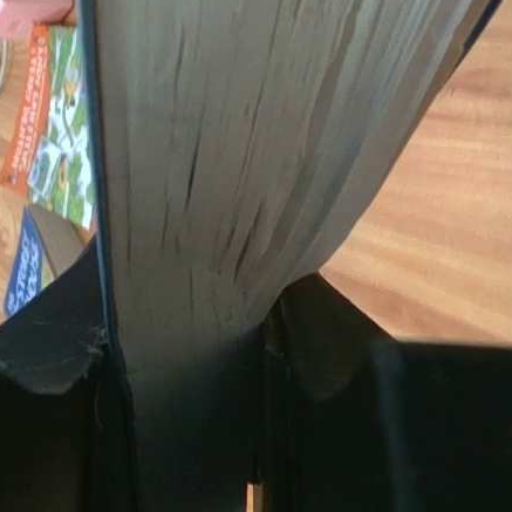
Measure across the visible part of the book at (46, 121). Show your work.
True size ≈ 14.0 cm
Edge pixels: (46, 26), (46, 207)
Size in the image = 207 - 26 = 181 px
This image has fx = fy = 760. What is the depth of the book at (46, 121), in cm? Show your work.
Distance from the camera = focal length · true size / size in the image = 760 · 14.0 / 181 = 58.8 cm
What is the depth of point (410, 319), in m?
0.323
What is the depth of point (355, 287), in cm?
34.9
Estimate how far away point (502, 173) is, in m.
0.285
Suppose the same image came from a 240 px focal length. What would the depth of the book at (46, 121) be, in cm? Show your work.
Distance from the camera = focal length · true size / size in the image = 240 · 14.0 / 181 = 18.6 cm
